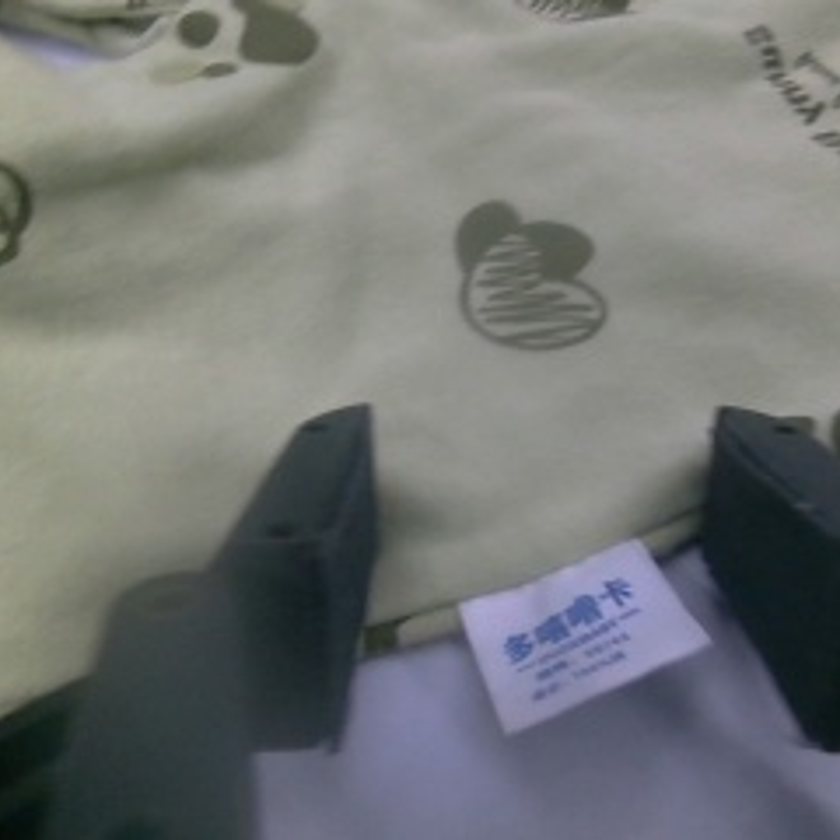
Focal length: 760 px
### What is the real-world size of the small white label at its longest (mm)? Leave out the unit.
23

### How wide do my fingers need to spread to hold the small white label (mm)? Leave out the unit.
14

